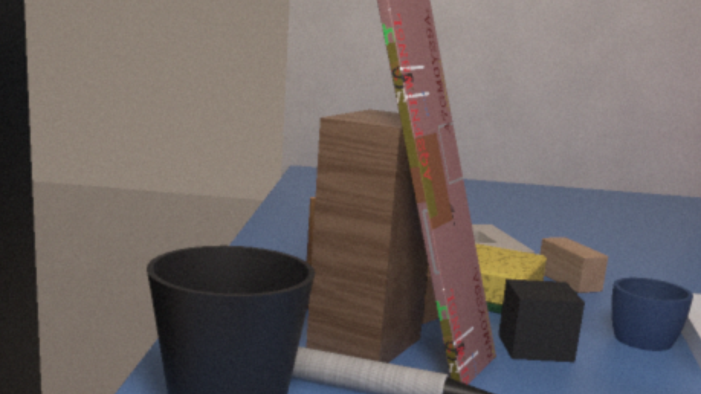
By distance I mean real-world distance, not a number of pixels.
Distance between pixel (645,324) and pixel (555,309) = 7.3 cm
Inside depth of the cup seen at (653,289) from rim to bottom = 3.1 cm
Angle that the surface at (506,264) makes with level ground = 0 deg
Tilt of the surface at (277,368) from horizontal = 81 deg
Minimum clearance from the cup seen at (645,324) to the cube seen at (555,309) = 3.5 cm
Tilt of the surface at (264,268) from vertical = 9 deg
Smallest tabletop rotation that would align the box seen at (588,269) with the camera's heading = 23 deg
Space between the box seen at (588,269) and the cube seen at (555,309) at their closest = 10.9 cm
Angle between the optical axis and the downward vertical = 78 deg
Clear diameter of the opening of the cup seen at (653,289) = 4.4 cm
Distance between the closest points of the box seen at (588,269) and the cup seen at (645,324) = 7.1 cm
